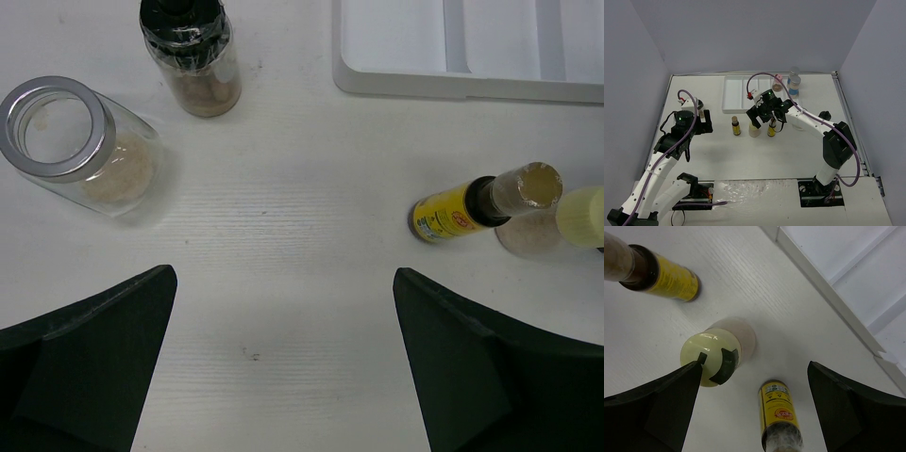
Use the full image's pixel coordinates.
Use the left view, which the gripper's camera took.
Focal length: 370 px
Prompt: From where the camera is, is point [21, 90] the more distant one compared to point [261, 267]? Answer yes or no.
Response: No.

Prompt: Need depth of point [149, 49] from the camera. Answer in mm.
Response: 254 mm.

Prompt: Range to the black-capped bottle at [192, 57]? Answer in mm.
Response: 249 mm.

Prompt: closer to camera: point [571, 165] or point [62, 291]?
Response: Point [62, 291].

